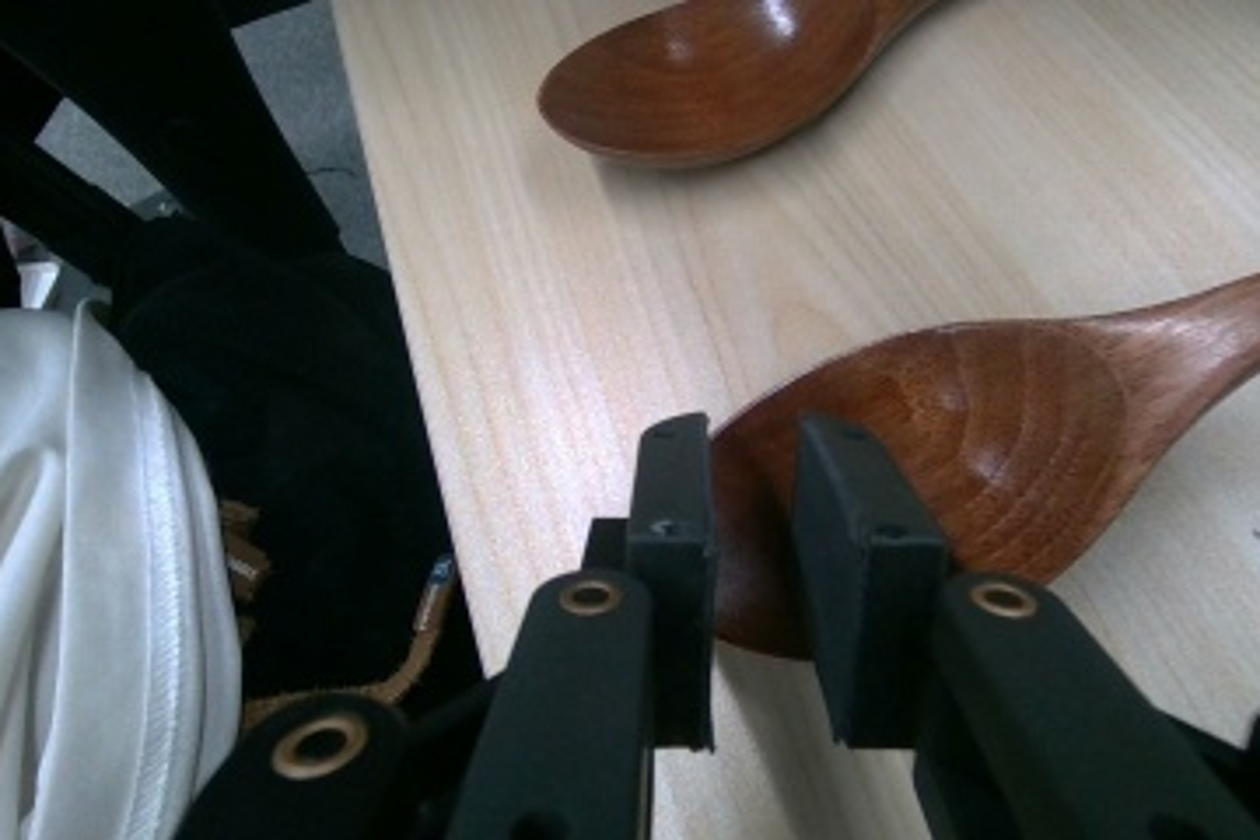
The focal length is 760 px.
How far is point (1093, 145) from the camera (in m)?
0.13
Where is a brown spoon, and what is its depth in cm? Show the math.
Position in the image: (1027, 411)
Edges: (1035, 319), (1101, 530)
Size in pixels = sqrt((1101 - 1035)**2 + (530 - 319)**2) = 221 px
Physical size ~ 2.6 cm
Depth = focal length * physical size / size in pixels = 760 * 2.6 / 221 = 8.9 cm
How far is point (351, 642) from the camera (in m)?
0.21
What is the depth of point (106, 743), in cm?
14.9
